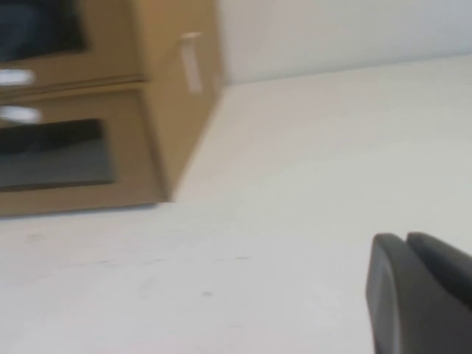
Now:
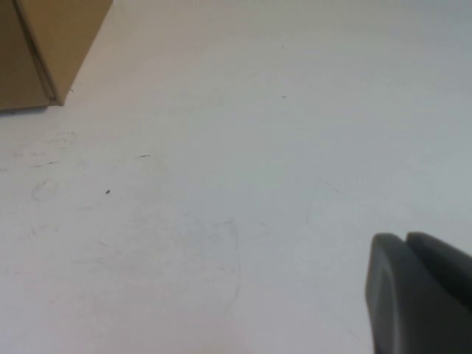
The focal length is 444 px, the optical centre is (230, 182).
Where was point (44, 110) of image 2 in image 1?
[156, 206]
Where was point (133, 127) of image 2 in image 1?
[233, 228]
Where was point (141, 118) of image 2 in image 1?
[240, 219]
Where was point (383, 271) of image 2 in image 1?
on the gripper
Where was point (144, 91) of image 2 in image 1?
[244, 191]
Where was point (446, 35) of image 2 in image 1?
out of view
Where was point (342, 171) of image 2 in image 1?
hidden
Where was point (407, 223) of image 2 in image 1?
out of view
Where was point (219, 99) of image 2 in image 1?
[315, 203]
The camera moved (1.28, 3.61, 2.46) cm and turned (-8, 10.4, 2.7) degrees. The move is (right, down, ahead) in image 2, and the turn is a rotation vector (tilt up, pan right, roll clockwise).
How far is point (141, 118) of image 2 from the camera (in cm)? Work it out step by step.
Match in image 1: (240, 219)
Lens distortion: small
With the camera's turn undone = (240, 219) rotated by (8, -10.4, -2.7) degrees = (159, 158)
Disparity in y = 158 - 118 = 40 px
Pixels from centre = 158 - 182 = -24 px
Depth = (focal length * move down - pixels from centre * move ahead) / disparity = (444 * 3.61 - (-24) * 2.46) / 40 = (1602.84 - (-59.04)) / 40 = 1661.88 / 40 = 41.5 cm
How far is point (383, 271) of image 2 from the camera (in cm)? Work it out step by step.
Match in image 1: it moves with the camera, so can't triangulate
Depth by eye ~ 10.2 cm
